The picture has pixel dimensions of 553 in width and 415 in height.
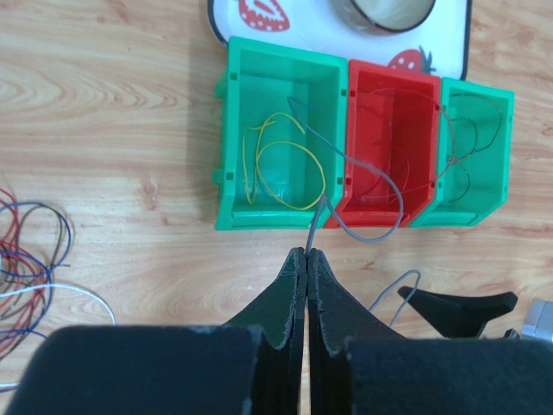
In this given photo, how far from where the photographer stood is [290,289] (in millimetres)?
97

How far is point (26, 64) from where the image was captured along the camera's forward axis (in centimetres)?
35.7

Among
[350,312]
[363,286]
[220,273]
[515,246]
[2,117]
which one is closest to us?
[350,312]

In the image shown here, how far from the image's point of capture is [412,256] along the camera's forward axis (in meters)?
0.512

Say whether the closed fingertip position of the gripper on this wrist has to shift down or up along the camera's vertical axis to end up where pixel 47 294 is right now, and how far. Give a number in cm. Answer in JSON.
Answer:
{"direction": "down", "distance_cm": 6.3}

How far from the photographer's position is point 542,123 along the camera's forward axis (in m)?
0.579

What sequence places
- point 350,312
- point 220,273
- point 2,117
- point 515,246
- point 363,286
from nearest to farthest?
point 350,312
point 2,117
point 220,273
point 363,286
point 515,246

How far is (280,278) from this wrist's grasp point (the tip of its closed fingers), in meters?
0.042

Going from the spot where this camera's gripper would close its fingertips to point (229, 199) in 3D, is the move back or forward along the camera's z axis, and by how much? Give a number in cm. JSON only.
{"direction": "forward", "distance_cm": 20.1}

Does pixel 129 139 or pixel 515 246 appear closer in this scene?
pixel 129 139

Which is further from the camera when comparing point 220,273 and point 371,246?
point 371,246

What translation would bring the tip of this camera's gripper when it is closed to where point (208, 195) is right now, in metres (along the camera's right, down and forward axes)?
(-0.085, -0.033, 0.268)

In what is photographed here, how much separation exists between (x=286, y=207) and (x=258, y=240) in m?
0.054

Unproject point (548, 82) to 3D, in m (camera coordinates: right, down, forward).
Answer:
(0.449, -0.207, 0.577)

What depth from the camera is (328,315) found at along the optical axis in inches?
3.14

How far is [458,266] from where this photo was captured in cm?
54.1

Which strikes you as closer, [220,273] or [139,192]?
[139,192]

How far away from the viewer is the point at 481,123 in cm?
48.2

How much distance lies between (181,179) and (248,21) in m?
0.186

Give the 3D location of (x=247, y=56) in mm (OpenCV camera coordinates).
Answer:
(-26, -142, 356)

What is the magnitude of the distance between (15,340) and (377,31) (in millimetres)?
480

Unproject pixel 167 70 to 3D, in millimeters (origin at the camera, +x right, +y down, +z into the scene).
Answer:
(-110, -140, 394)

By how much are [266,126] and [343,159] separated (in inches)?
4.10

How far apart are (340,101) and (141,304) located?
293 mm

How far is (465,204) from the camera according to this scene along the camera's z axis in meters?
0.505

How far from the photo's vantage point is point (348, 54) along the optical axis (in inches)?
17.85

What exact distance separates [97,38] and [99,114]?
0.236 feet
